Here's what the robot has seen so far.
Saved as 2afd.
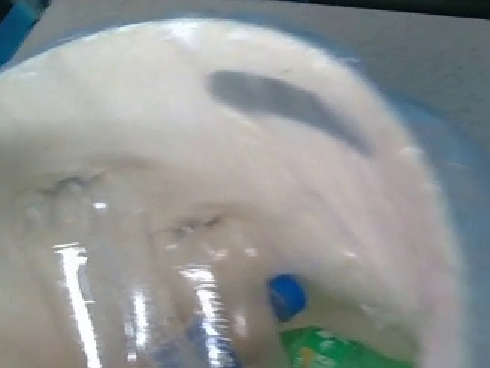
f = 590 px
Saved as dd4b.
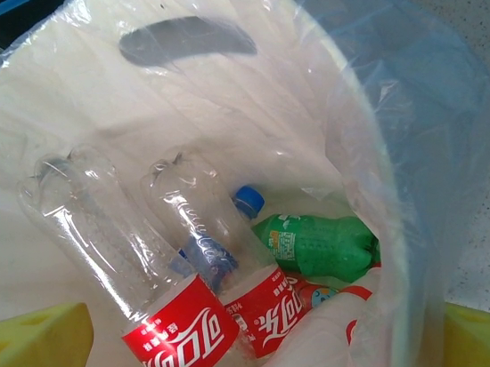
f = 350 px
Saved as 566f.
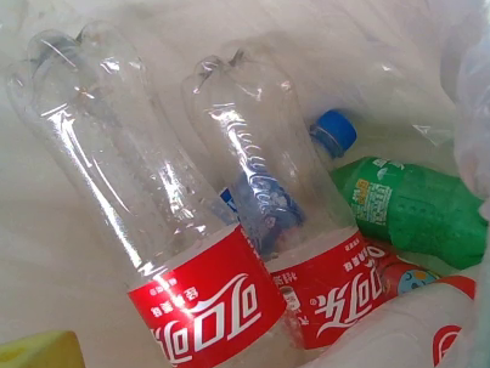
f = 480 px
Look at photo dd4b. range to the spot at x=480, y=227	12 in
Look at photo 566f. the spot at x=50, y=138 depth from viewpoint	9 in
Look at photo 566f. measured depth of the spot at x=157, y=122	9 in
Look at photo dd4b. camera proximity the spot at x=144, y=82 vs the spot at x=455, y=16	the spot at x=144, y=82
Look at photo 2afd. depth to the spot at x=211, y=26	10 in
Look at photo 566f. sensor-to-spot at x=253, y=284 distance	9 in
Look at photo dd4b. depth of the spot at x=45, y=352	3 in
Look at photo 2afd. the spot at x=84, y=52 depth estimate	11 in
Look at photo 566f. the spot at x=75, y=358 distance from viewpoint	4 in
